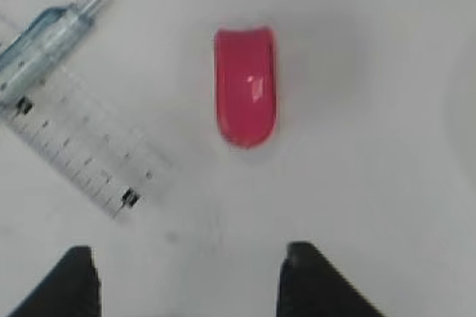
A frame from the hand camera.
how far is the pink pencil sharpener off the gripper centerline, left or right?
right 0.8 inches
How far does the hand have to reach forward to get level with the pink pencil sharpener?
3.3 inches
